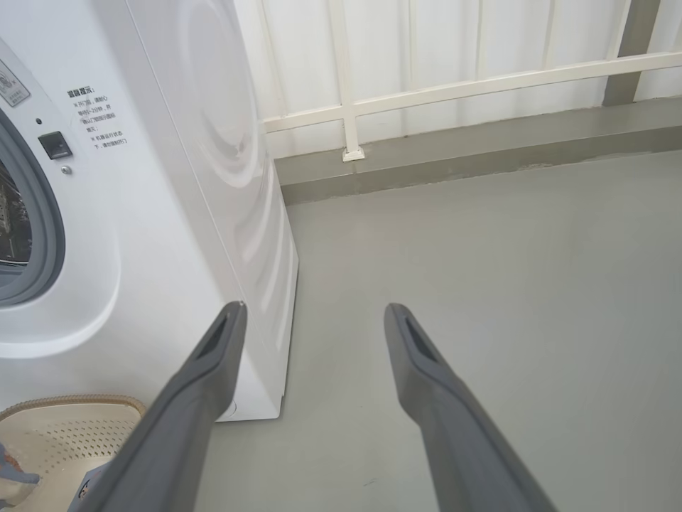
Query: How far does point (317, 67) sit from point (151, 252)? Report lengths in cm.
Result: I get 88.2 centimeters.
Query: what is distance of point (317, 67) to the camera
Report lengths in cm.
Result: That's 100.6 centimeters.
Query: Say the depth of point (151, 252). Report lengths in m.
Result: Point (151, 252) sits about 0.321 meters away.
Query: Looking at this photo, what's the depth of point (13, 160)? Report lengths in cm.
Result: Roughly 27.4 centimeters from the viewpoint.
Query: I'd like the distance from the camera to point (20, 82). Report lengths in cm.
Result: 24.1 centimeters from the camera.
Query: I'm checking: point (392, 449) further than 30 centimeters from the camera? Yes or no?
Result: yes
